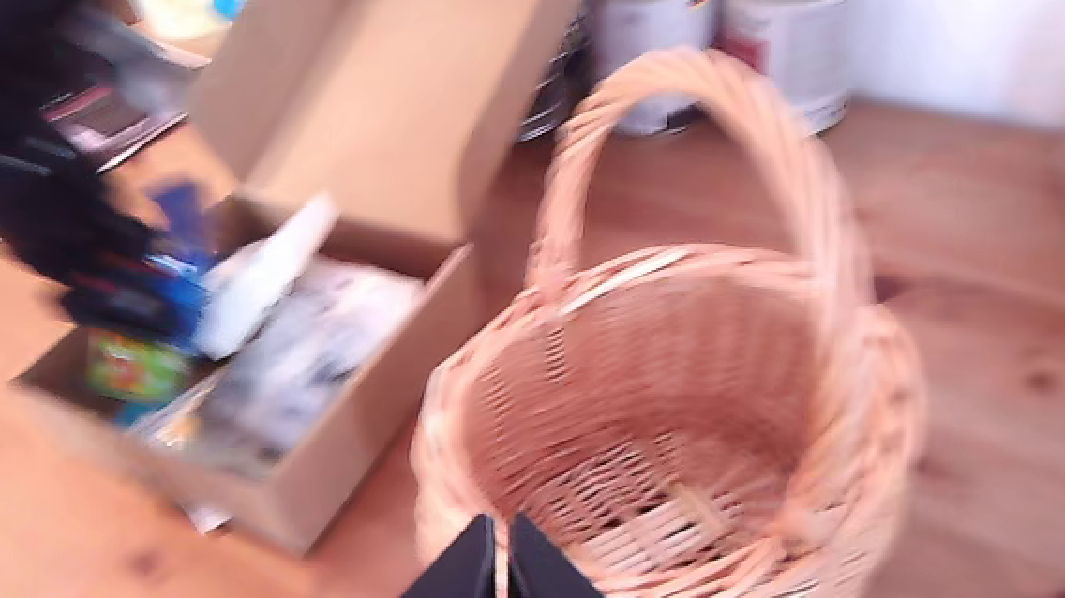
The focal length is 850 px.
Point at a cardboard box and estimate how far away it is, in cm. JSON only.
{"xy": [372, 77], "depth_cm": 61.9}
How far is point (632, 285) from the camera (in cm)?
41.6
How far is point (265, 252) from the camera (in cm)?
54.4
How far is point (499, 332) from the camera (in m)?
0.399
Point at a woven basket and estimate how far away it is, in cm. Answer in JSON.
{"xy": [696, 413], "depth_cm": 47.9}
